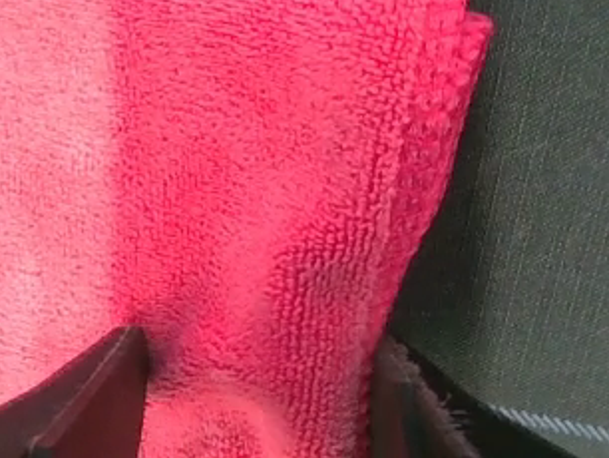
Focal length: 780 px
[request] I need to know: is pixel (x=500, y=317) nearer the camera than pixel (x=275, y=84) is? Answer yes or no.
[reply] no
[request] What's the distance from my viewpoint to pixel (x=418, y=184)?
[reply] 12.1cm
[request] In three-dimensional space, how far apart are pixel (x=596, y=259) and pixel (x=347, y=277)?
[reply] 4.7cm
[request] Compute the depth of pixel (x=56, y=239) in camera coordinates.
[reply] 13.9cm
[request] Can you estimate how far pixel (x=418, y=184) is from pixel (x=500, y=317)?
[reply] 3.9cm
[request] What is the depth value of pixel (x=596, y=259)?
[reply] 14.0cm
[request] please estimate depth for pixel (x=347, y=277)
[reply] 12.6cm
